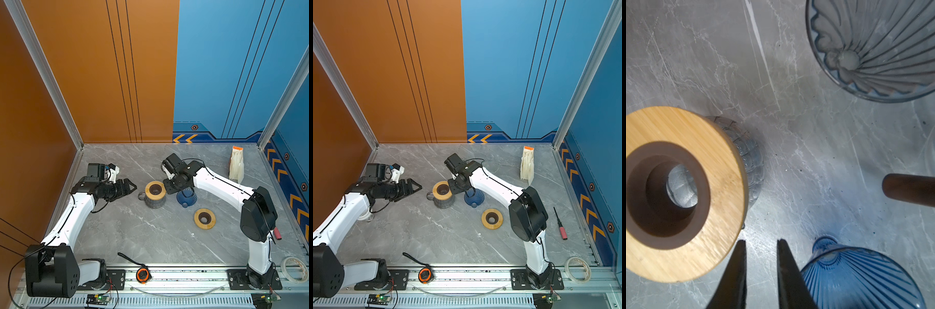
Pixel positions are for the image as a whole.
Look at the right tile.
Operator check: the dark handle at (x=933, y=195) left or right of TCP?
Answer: right
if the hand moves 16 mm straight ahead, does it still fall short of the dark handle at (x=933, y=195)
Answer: yes
